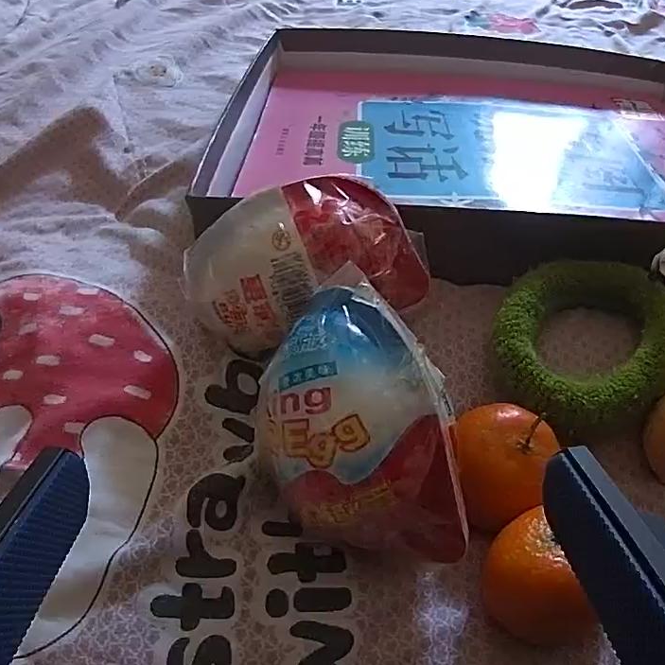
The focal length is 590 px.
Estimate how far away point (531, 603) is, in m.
0.121
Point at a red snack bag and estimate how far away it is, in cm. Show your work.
Pixel: (259, 265)
Edges: (188, 293), (404, 228)
Span in the image = sqrt((404 - 188)^2 + (293 - 228)^2) = 226 px
Physical span ≈ 7.2 cm
Distance from the camera = focal length * physical span / span in the image = 590 * 7.2 / 226 = 18.8 cm
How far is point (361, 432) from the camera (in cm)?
12.9
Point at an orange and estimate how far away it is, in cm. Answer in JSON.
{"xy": [532, 593], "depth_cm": 12.2}
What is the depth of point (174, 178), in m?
0.285
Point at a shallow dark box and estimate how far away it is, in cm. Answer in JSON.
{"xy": [474, 243], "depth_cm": 21.2}
